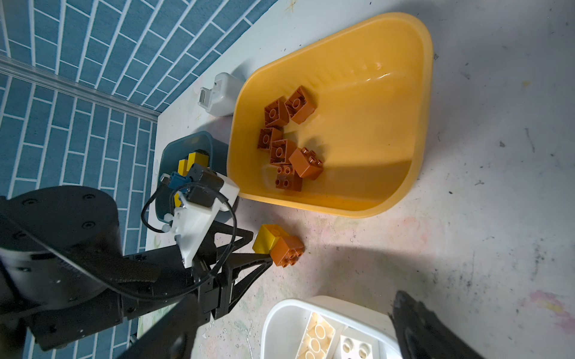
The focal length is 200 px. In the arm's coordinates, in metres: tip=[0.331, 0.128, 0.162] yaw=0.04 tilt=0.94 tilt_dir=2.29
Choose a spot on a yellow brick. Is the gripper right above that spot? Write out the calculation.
Yellow brick: at (270, 232)
Where the gripper would land: (386, 265)
Gap right in the image ~ -0.136 m
Gap up in the image ~ 0.031 m
Image right, in the arm's axes = (cos(yaw), sin(yaw)) = (cos(0.04), sin(0.04)) = (0.999, 0.040)
Image up, in the arm's axes = (-sin(yaw), cos(yaw)) = (-0.040, 0.999)
Move = gap right * image right + gap up * image up = -0.136 * (0.999, 0.040) + 0.031 * (-0.040, 0.999) = (-0.137, 0.026) m
Goal = tip + move = (0.331, 0.128) + (-0.137, 0.026) = (0.194, 0.154) m
Distance to move = sqrt((-0.137)**2 + 0.026**2) = 0.139 m
Lined up (within 0.02 m)? 0.139 >= 0.02, so no
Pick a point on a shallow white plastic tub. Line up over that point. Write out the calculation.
Shallow white plastic tub: at (286, 320)
Where the gripper would land: (386, 265)
Gap right in the image ~ -0.101 m
Gap up in the image ~ -0.060 m
Image right, in the arm's axes = (cos(yaw), sin(yaw)) = (cos(0.04), sin(0.04)) = (0.999, 0.040)
Image up, in the arm's axes = (-sin(yaw), cos(yaw)) = (-0.040, 0.999)
Move = gap right * image right + gap up * image up = -0.101 * (0.999, 0.040) + (-0.060) * (-0.040, 0.999) = (-0.098, -0.064) m
Goal = tip + move = (0.331, 0.128) + (-0.098, -0.064) = (0.233, 0.064) m
Distance to move = sqrt((-0.098)**2 + (-0.064)**2) = 0.117 m
Already lined up (within 0.02 m)? 0.117 >= 0.02, so no
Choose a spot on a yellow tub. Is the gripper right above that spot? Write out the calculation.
Yellow tub: at (364, 71)
Where the gripper would land: (386, 265)
Gap right in the image ~ 0.002 m
Gap up in the image ~ 0.201 m
Image right, in the arm's axes = (cos(yaw), sin(yaw)) = (cos(0.04), sin(0.04)) = (0.999, 0.040)
Image up, in the arm's axes = (-sin(yaw), cos(yaw)) = (-0.040, 0.999)
Move = gap right * image right + gap up * image up = 0.002 * (0.999, 0.040) + 0.201 * (-0.040, 0.999) = (-0.006, 0.201) m
Goal = tip + move = (0.331, 0.128) + (-0.006, 0.201) = (0.325, 0.329) m
Distance to move = sqrt((-0.006)**2 + 0.201**2) = 0.201 m
Lined up (within 0.02 m)? 0.201 >= 0.02, so no
